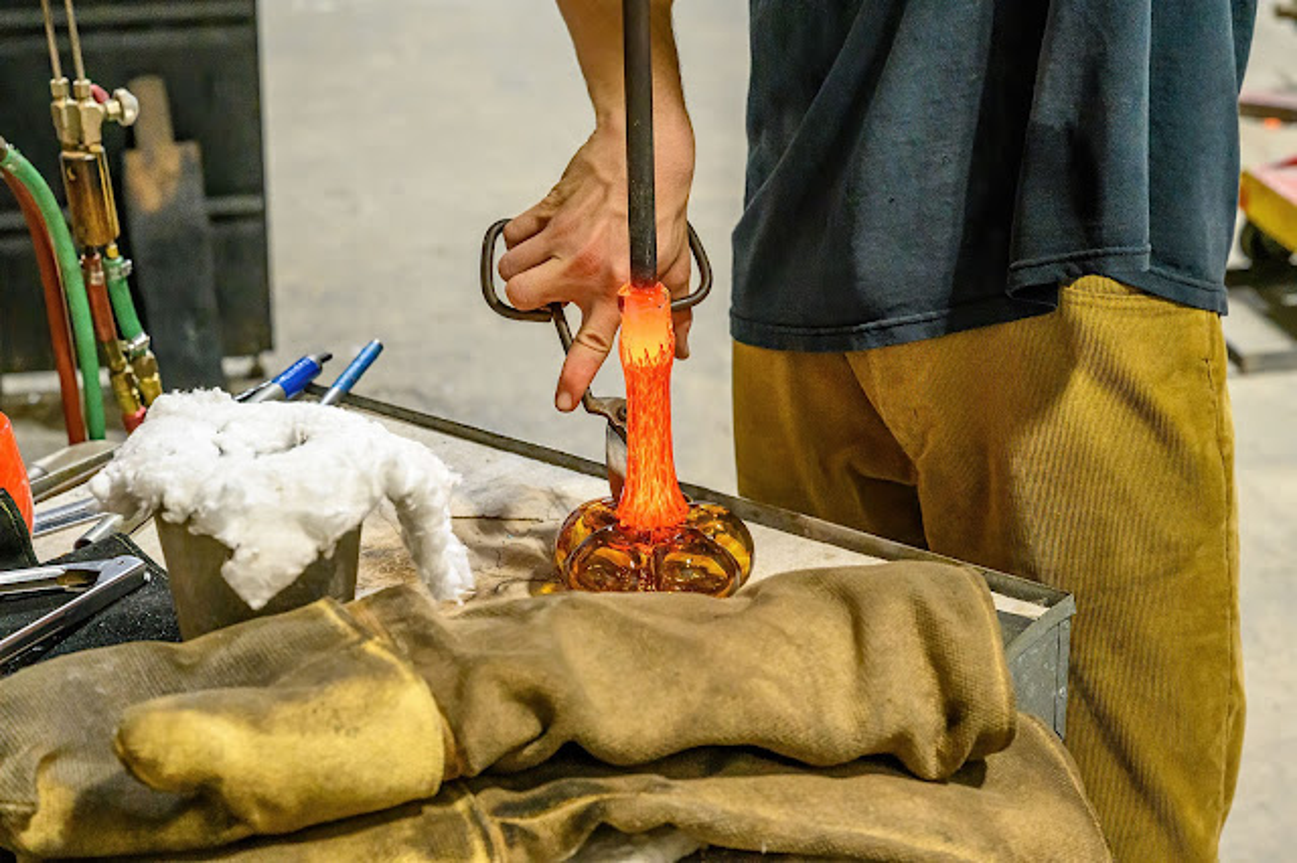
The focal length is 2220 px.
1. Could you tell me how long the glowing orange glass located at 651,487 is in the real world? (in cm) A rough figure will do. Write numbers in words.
Twenty centimetres
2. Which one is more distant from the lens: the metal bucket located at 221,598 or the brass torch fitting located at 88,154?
The brass torch fitting
